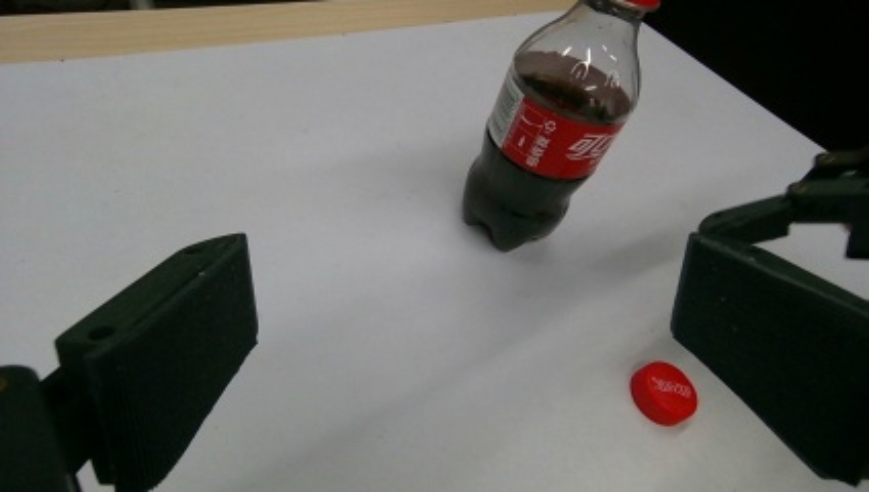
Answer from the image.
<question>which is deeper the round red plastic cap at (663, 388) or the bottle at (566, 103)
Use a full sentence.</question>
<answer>When the round red plastic cap at (663, 388) and the bottle at (566, 103) are compared by camera distance, the farther is the round red plastic cap.</answer>
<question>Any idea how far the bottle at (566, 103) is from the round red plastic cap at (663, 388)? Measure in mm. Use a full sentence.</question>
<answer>The distance separating the bottle at (566, 103) and the round red plastic cap at (663, 388) is roughly 148mm.</answer>
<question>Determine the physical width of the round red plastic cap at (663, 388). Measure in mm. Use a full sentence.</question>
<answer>The round red plastic cap at (663, 388) has a width of 31mm.</answer>
